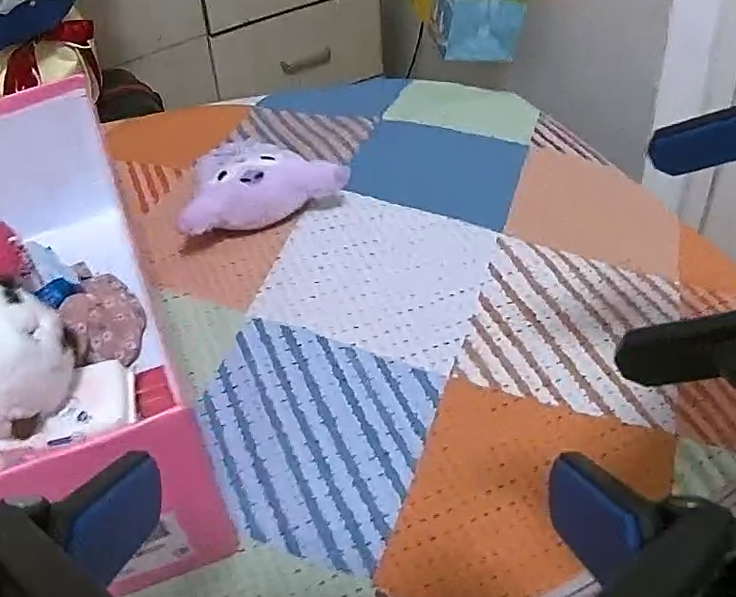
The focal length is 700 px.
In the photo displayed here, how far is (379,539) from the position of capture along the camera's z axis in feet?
0.992

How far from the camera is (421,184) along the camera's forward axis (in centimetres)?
49.8

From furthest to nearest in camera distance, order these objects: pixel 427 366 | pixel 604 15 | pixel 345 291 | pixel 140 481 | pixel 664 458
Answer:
pixel 604 15 > pixel 345 291 > pixel 427 366 > pixel 664 458 > pixel 140 481

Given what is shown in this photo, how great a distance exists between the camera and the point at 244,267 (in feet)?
1.432

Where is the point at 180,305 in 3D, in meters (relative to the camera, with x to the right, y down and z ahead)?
(-0.113, 0.004, 0.416)

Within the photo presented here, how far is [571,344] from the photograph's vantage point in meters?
0.382

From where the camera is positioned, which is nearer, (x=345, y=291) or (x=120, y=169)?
(x=345, y=291)

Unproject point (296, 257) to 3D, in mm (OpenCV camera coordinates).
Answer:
(-45, -26, 439)

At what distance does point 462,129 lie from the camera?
1.838 feet

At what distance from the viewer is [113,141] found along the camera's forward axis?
1.916 ft

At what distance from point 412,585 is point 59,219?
34.5cm

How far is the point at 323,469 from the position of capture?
331 millimetres

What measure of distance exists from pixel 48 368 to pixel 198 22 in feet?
3.113

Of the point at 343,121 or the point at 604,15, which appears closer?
the point at 343,121

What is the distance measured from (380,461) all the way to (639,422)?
0.443 ft

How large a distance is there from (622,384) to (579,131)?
66.0cm

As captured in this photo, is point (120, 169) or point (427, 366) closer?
point (427, 366)

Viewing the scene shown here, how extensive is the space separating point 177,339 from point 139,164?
20.9 centimetres

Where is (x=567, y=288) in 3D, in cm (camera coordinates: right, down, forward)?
(12.0, -0.6, 41.5)

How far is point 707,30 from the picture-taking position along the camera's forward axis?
2.416ft

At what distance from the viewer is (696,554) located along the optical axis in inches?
3.19

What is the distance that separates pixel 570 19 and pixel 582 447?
70.5cm

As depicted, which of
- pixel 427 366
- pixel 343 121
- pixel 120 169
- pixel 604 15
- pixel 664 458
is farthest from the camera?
pixel 604 15
